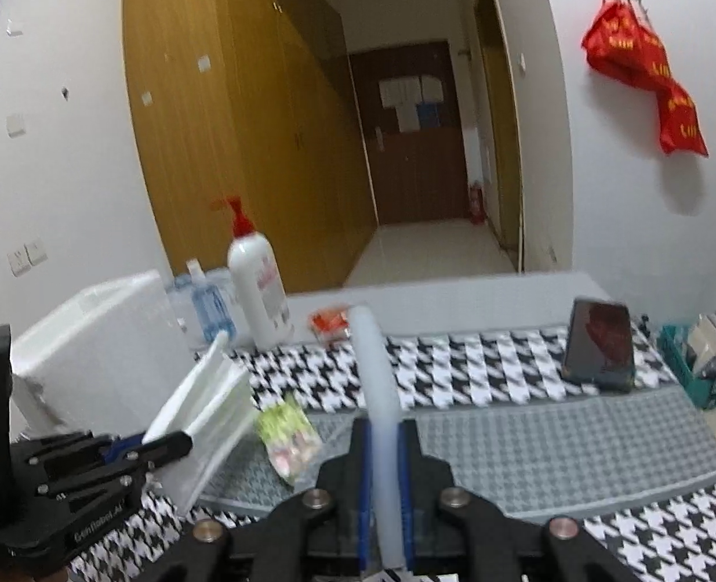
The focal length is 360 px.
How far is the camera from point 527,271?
195.2cm

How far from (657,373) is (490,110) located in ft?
8.77

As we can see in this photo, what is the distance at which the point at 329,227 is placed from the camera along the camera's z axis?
2452mm

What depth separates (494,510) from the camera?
6.6 cm

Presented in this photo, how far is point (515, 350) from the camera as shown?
0.35 meters

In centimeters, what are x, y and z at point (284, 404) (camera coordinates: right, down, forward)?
(-6.5, 9.6, 29.1)

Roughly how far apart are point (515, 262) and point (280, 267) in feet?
5.67

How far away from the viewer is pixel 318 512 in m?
0.07

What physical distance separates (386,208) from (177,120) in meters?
2.81

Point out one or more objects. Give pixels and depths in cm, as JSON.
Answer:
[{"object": "towel", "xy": [203, 401], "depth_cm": 22.1}, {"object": "dark phone", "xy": [599, 342], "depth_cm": 30.9}, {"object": "thin white foam strip", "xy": [377, 382], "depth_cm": 13.1}]

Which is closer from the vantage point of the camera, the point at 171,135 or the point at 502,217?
the point at 171,135

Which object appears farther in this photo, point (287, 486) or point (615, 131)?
point (615, 131)

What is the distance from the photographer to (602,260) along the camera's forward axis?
3.711ft

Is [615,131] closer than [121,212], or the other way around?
[615,131]

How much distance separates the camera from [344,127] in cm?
301.7

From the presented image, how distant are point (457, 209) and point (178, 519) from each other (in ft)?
12.77

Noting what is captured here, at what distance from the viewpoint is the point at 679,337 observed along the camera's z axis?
41.59 inches

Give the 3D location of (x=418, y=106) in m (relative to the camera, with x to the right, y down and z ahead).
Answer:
(0.595, -1.974, 3.373)
